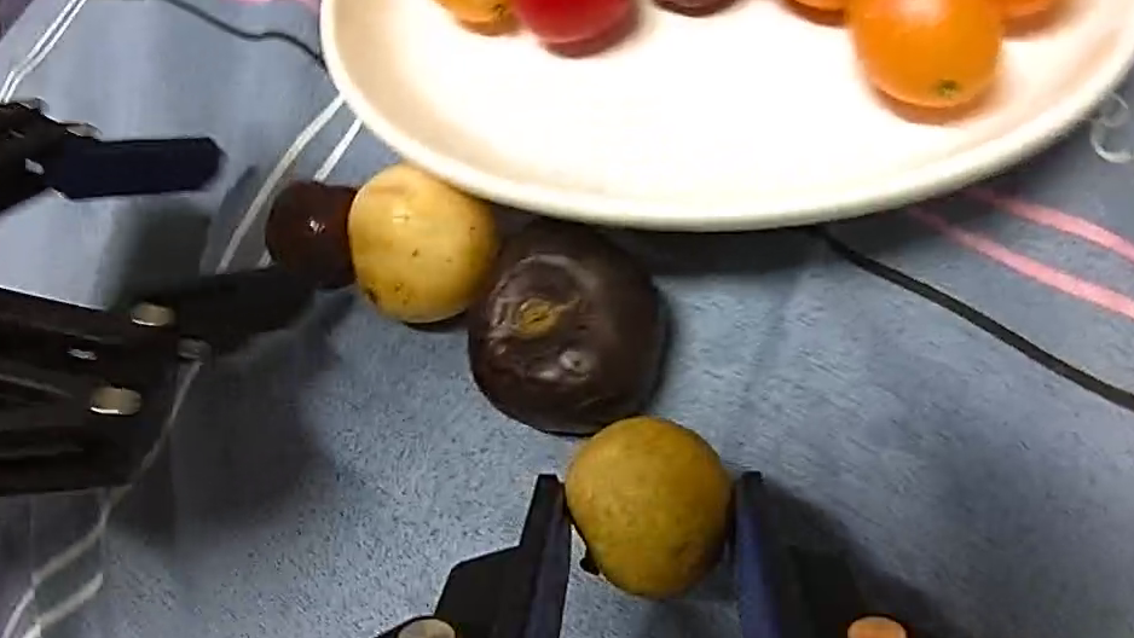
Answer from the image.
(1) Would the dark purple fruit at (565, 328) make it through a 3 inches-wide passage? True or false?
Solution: True
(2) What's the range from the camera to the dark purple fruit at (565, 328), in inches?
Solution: The camera is 6.0 inches from the dark purple fruit at (565, 328).
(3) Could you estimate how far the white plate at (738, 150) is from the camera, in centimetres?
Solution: I'd estimate 17.9 centimetres.
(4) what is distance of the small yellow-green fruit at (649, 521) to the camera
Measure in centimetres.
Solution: Maybe 10.9 centimetres.
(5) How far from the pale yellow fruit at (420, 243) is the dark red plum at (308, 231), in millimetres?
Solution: Just about 45 millimetres.
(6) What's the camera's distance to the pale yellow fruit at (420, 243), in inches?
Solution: 6.4 inches or so.
